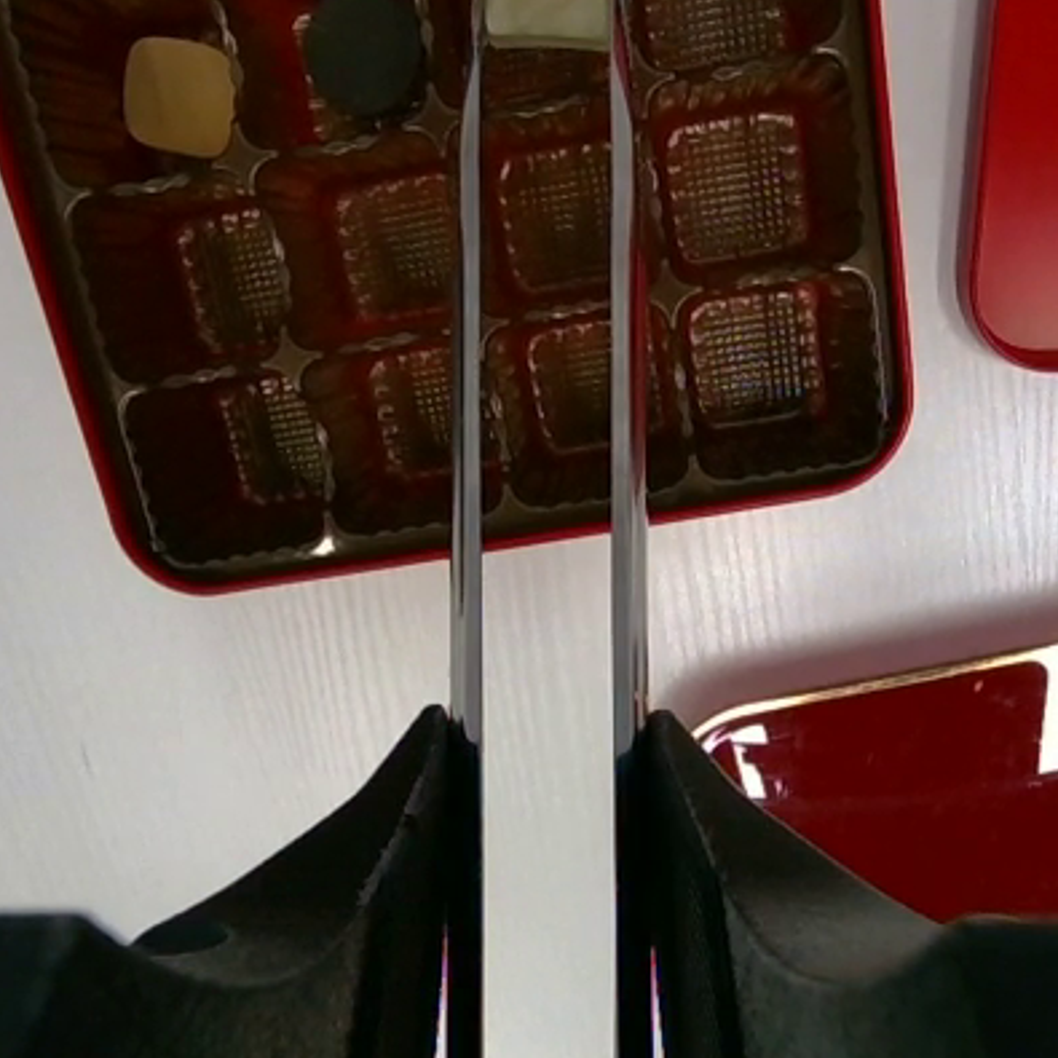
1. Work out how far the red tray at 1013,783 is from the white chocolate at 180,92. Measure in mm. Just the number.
289
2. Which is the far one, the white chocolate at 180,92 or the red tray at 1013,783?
red tray
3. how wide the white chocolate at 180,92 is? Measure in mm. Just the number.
26
